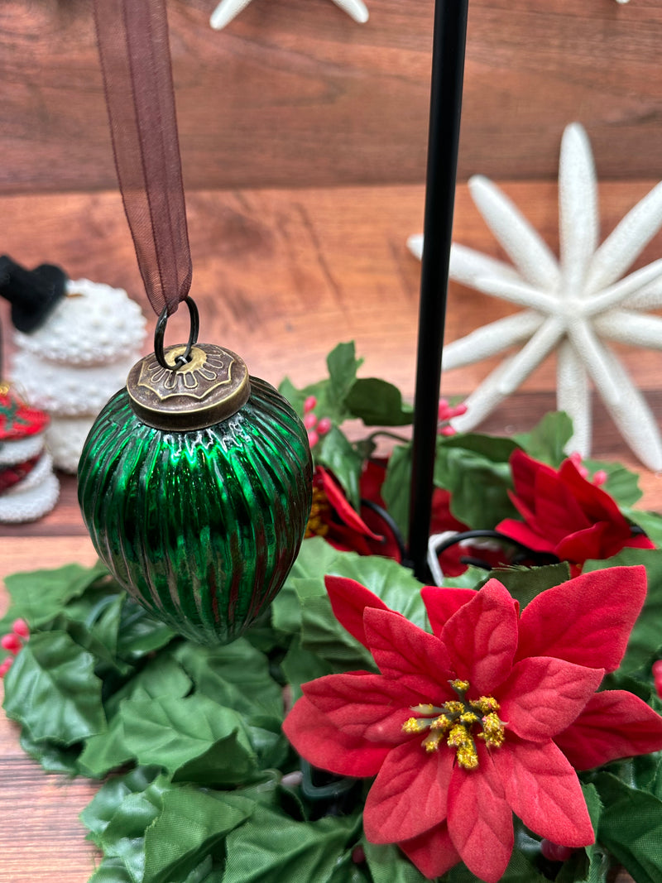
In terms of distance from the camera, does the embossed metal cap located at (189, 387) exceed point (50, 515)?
nope
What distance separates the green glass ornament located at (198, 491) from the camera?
311 mm, roughly.
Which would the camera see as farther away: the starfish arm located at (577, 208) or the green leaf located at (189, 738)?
Looks like the starfish arm.
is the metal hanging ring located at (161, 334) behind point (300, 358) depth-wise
nope
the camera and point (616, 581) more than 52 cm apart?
nope
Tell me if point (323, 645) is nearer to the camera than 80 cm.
yep
